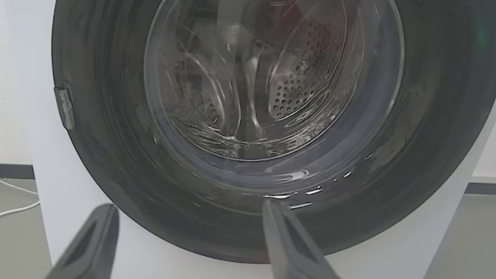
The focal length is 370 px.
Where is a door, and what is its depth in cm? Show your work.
Pixel: (435, 117)
Edges: (55, 96), (494, 96)
Span in pixels = 494 - 55 = 439 px
Physical span: about 49.5 cm
Distance = focal length * physical span / span in pixels = 370 * 49.5 / 439 = 41.7 cm
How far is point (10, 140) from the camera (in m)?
1.13
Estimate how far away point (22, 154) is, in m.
1.15
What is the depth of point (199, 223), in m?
0.51
